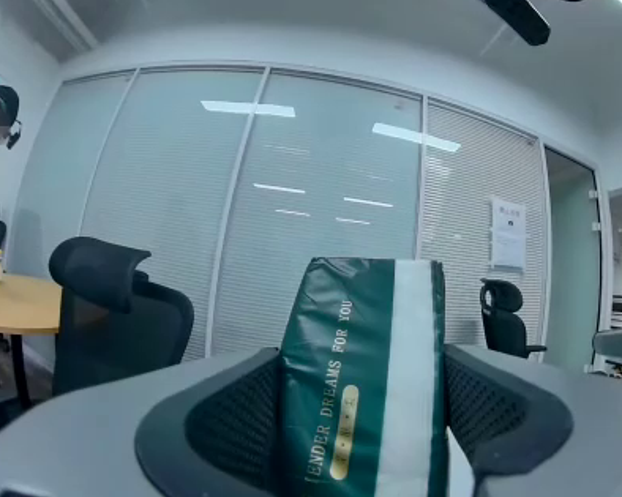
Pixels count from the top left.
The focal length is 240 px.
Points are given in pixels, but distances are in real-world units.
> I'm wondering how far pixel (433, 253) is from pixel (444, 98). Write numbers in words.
One hundred thirteen centimetres
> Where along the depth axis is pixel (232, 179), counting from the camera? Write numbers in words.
One hundred thirty-four centimetres
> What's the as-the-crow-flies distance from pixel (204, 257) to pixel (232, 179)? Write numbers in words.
Forty-seven centimetres
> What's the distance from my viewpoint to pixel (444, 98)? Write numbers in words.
One hundred thirty-three centimetres
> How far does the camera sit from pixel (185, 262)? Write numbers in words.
One hundred thirty-one centimetres
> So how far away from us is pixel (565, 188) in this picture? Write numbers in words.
One hundred thirty-seven centimetres
